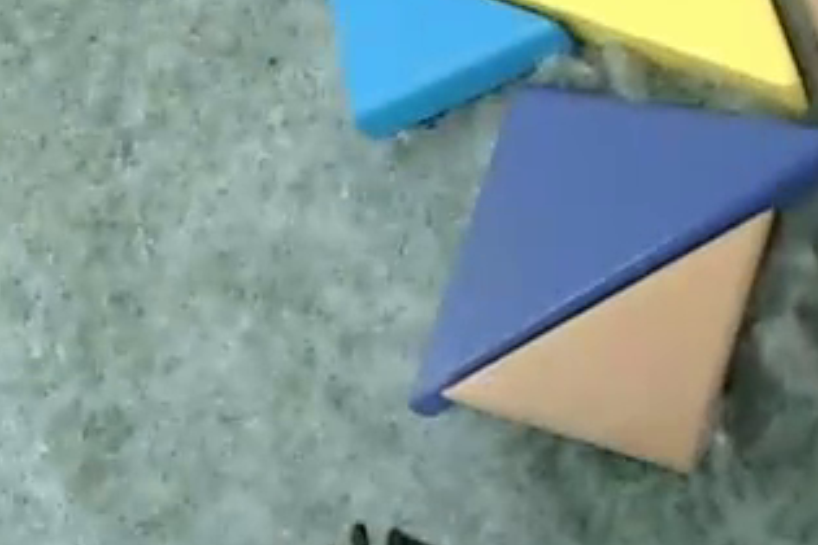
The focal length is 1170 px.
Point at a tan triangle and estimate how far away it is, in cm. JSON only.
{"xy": [627, 367], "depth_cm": 14.8}
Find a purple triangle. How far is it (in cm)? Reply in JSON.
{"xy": [611, 195], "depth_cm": 15.1}
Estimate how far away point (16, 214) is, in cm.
21.0
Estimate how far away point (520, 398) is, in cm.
15.4
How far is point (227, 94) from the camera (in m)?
0.194
